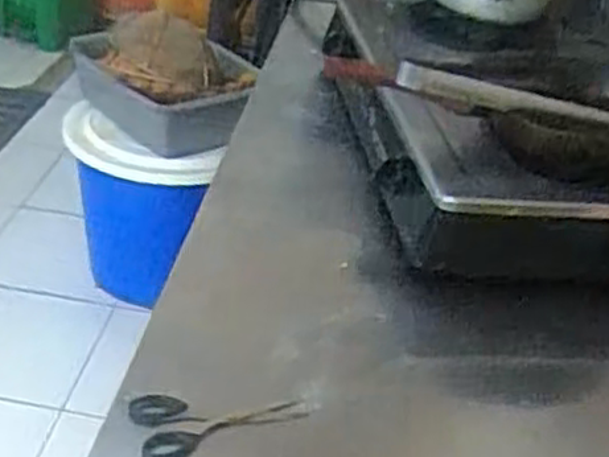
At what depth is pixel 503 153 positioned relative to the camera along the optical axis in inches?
41.22

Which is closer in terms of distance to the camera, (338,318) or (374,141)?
(338,318)

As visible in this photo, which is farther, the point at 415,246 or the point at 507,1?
the point at 507,1

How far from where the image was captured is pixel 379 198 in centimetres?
107.2

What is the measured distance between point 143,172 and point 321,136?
2.432 feet

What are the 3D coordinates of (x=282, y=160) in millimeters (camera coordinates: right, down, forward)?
(-31, -91, 1231)

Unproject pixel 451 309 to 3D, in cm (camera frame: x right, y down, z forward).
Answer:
(16.8, 9.4, 103.5)

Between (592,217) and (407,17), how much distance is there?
1.807ft

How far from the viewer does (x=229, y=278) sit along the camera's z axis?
1100mm

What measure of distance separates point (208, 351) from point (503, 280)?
0.359 metres

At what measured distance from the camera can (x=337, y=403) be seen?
1.117 metres

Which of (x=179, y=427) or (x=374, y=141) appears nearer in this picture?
(x=179, y=427)

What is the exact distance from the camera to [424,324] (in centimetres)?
104.7

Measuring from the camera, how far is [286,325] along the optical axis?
1.059 meters

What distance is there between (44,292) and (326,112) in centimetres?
110.8

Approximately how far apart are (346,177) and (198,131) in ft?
2.615

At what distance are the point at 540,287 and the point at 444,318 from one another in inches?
4.49

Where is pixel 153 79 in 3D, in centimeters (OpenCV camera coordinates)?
(-30.7, -30.1, 186.3)

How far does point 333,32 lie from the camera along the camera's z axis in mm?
1402

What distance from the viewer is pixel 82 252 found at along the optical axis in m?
2.247

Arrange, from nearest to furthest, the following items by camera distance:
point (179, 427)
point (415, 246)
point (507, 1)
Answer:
1. point (179, 427)
2. point (415, 246)
3. point (507, 1)

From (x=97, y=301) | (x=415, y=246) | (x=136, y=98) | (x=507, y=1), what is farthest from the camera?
(x=97, y=301)

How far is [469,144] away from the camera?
1.088 meters
